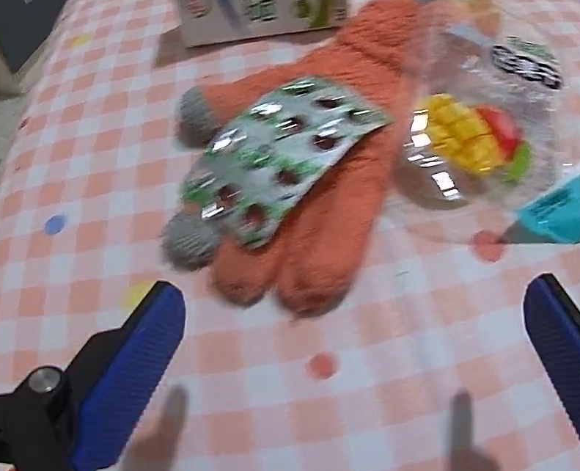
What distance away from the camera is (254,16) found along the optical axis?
0.247 meters

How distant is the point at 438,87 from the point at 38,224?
7.85 inches

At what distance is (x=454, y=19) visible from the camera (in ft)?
0.646

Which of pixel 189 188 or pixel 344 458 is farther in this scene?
pixel 189 188

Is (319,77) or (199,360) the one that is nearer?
(199,360)

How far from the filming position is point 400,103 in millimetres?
202

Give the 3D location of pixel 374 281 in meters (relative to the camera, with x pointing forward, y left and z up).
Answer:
(0.168, -0.031, -0.018)

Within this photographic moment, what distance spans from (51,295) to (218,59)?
0.162 metres

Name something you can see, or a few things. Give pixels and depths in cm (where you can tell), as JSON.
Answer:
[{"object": "orange glove", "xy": [333, 177], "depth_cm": 17.9}, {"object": "checked tablecloth", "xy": [355, 405], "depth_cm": 14.4}, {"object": "blister pack", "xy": [275, 159], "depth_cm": 17.7}, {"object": "clear mango snack bag", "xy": [491, 126]}]

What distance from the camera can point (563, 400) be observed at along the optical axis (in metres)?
0.082

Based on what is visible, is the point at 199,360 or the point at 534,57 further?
the point at 534,57

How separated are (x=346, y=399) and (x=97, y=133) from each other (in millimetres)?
185

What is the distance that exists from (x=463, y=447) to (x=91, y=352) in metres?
0.115

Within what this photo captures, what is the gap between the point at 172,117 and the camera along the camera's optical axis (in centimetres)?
22.8

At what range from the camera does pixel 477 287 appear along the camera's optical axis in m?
0.161

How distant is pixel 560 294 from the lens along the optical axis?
0.090 meters

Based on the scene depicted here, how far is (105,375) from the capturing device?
8.0 cm

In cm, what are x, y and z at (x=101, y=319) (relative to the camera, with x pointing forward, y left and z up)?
(17.0, 7.6, -3.6)
